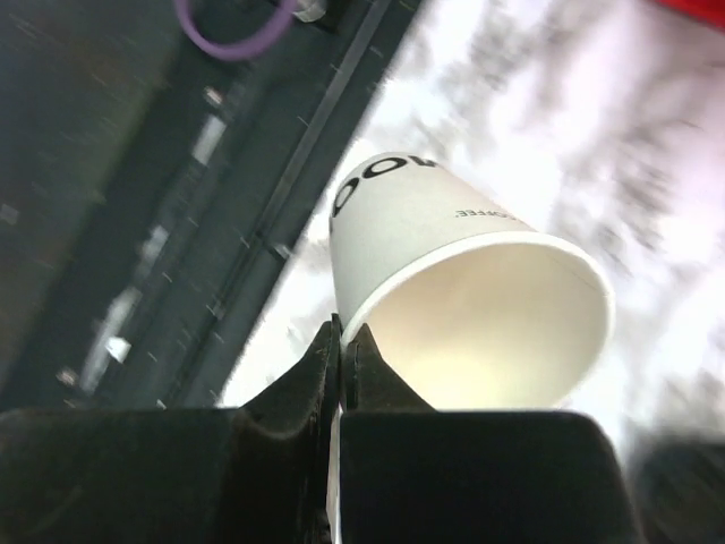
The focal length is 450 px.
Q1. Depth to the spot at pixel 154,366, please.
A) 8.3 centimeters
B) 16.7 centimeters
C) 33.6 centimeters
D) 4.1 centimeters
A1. C)

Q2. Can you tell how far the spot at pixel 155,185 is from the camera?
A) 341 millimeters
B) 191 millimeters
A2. A)

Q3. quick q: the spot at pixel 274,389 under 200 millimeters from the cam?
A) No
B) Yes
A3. B)

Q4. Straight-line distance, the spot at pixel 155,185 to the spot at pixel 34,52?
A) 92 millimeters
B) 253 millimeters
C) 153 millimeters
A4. C)

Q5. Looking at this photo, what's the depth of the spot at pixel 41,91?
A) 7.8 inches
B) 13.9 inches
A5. B)

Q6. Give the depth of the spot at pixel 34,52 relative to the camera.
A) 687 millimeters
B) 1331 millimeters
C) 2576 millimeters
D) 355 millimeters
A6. D)

